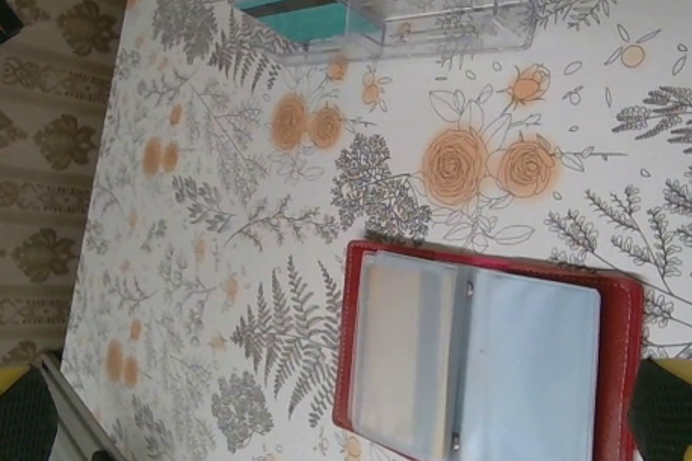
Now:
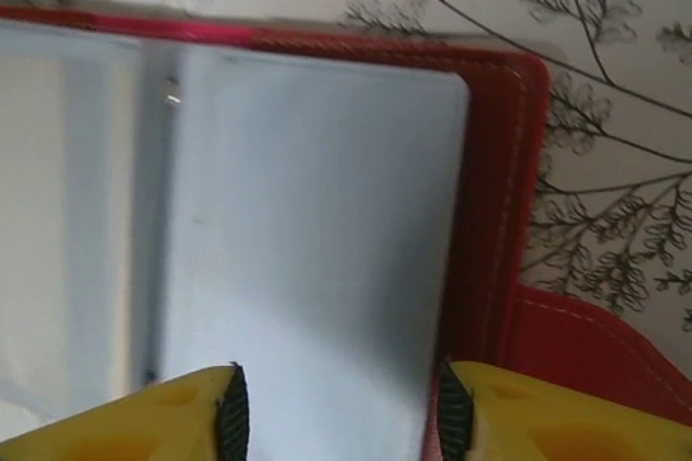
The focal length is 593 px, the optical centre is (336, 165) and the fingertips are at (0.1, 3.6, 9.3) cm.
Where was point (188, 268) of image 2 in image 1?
[477, 374]
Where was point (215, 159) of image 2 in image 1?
[490, 322]
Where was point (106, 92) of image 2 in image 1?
[440, 289]
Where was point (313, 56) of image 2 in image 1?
[534, 277]
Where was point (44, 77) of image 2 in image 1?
[411, 280]
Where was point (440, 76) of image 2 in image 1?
[589, 289]
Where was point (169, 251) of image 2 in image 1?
[467, 366]
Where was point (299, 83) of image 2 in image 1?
[528, 290]
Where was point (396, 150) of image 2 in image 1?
[571, 322]
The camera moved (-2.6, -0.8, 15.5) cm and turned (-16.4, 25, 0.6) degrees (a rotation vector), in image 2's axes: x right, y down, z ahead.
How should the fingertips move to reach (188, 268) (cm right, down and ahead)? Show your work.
In image 1: (477, 374)
Lens distortion: small
Without the rotation = (477, 374) rotated by (16.4, -25, -0.6) degrees = (213, 193)
Disparity in y = 193 - 268 = -75 px
Pixels from centre = 193 - 165 = 28 px
Depth = (focal length * move down - pixels from centre * move ahead) / disparity = (593 * (-0.8) - 28 * 15.5) / (-75) = (-474.4 - 434) / (-75) = -908.4 / (-75) = 12.1 cm
Right of the camera = (x - centre x) * depth / focal length = (188 - 336) * 12.1 / 593 = -3.0 cm
Down from the camera = (y - centre y) * depth / focal length = (268 - 165) * 12.1 / 593 = 2.1 cm
Offset = (right, down, depth) - fingertips = (-3.0, 2.1, 12.1) - (0.1, 3.6, 9.3) = (-3.1, -1.5, 2.8) cm
If I closed now, would that point be between the fingertips? no
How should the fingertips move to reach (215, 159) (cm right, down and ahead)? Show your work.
In image 1: (490, 322)
Lens distortion: small
Without the rotation = (490, 322) rotated by (16.4, -25, -0.6) degrees = (225, 145)
Disparity in y = 145 - 159 = -14 px
Pixels from centre = 145 - 165 = -20 px
Depth = (focal length * move down - pixels from centre * move ahead) / disparity = (593 * (-0.8) - (-20) * 15.5) / (-14) = (-474.4 - (-310)) / (-14) = -164.4 / (-14) = 11.7 cm
Right of the camera = (x - centre x) * depth / focal length = (215 - 336) * 11.7 / 593 = -2.4 cm
Down from the camera = (y - centre y) * depth / focal length = (159 - 165) * 11.7 / 593 = -0.1 cm
Offset = (right, down, depth) - fingertips = (-2.4, -0.1, 11.7) - (0.1, 3.6, 9.3) = (-2.5, -3.7, 2.4) cm
If I closed now, would that point be between the fingertips? no
